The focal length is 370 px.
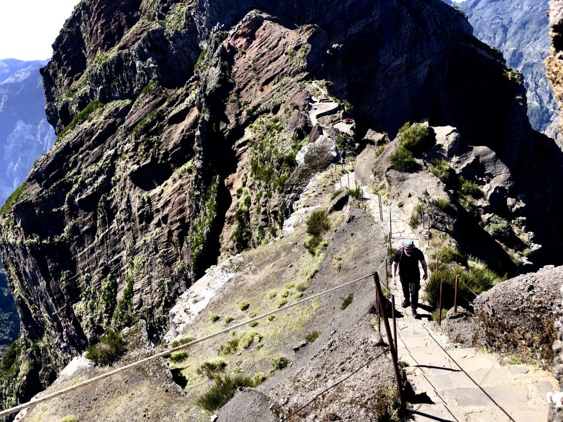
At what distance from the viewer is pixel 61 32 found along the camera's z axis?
72.3 m

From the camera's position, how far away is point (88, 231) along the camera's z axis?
5344 cm

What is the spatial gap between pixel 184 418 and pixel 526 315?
7.75m

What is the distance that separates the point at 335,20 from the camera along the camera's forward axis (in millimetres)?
52688

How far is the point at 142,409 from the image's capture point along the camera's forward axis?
9742mm

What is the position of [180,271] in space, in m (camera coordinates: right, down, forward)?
(-10.78, 6.49, 39.12)

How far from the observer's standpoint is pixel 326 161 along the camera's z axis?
22156 mm

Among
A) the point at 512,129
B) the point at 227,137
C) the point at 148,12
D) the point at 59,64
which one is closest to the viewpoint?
the point at 227,137

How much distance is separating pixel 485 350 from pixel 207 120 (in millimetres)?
39741

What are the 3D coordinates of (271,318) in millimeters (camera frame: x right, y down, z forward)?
(-327, 3659, 12469)

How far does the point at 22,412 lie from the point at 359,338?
37.7 ft

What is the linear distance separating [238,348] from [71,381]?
552 centimetres

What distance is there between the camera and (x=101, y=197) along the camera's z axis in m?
53.0

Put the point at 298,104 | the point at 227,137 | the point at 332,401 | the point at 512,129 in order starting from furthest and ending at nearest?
the point at 512,129, the point at 227,137, the point at 298,104, the point at 332,401

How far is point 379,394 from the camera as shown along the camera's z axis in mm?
5512

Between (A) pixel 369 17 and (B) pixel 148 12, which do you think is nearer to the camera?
(A) pixel 369 17

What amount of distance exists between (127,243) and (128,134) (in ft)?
54.8

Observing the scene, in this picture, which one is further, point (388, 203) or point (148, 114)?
point (148, 114)

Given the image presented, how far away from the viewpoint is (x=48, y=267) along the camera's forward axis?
55625 millimetres

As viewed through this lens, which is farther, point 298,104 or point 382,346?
point 298,104

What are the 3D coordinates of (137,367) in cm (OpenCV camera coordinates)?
(-437, 477, 1114)

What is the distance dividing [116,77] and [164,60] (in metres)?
10.9

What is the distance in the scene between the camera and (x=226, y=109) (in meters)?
42.4
